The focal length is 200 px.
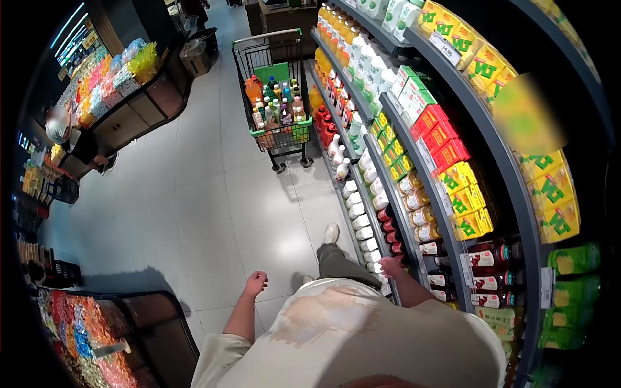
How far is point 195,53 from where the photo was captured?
5.485 ft

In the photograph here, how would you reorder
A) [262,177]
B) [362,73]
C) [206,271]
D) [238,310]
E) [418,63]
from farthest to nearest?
[262,177] > [206,271] > [362,73] > [418,63] > [238,310]

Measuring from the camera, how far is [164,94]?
1442 millimetres

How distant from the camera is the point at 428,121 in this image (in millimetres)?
464

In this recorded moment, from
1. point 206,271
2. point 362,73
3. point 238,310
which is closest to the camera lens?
point 238,310

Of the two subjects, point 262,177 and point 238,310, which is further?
point 262,177

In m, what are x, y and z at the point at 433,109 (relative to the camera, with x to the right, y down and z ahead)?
(0.312, -0.232, 0.437)

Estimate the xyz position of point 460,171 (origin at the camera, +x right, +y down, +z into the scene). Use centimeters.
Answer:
(36.6, -6.2, 41.4)

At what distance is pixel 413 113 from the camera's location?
512 mm

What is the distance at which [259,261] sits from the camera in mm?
1475

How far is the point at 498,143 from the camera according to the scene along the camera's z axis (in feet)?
0.83

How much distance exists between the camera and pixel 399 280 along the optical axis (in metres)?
0.62

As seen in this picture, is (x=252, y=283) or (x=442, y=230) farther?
(x=252, y=283)

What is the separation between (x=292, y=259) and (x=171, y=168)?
5.020ft

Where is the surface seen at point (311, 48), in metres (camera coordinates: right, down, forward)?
(-0.093, -1.872, 2.032)

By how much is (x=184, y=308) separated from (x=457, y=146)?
209.3cm

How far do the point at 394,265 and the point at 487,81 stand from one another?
0.67 meters

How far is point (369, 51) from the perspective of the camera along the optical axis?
626 mm

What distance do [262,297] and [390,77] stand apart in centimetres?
167.5

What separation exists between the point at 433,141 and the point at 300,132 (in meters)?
0.82

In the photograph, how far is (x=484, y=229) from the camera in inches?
14.46

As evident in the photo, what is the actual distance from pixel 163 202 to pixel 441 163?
2116mm

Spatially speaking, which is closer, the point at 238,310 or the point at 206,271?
the point at 238,310
